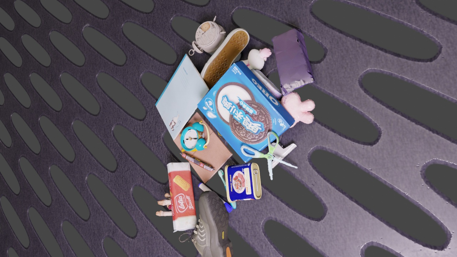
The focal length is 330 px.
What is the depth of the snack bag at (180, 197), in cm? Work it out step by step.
Edges: (177, 162), (186, 230)
Actual size parallel to the image plane ≈ 22.7 cm
Size in pixels = √((186 − 177)² + (230 − 162)²) = 69 px
Distance = focal length × actual size ÷ size in pixels = 330 × 22.7 ÷ 69 = 108.6 cm
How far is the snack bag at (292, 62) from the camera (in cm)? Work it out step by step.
Edges: (286, 31), (298, 88)
Actual size parallel to the image plane ≈ 16.9 cm
Size in pixels = √((298 − 286)² + (88 − 31)²) = 58 px
Distance = focal length × actual size ÷ size in pixels = 330 × 16.9 ÷ 58 = 96.2 cm
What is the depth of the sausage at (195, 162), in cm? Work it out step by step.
Edges: (180, 153), (213, 170)
Actual size parallel to the image plane ≈ 12.6 cm
Size in pixels = √((213 − 180)² + (170 − 153)²) = 37 px
Distance = focal length × actual size ÷ size in pixels = 330 × 12.6 ÷ 37 = 112.4 cm
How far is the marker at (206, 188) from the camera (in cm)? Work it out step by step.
Edges: (201, 182), (233, 209)
Actual size parallel to the image plane ≈ 13.7 cm
Size in pixels = √((233 − 201)² + (209 − 182)²) = 42 px
Distance = focal length × actual size ÷ size in pixels = 330 × 13.7 ÷ 42 = 107.6 cm
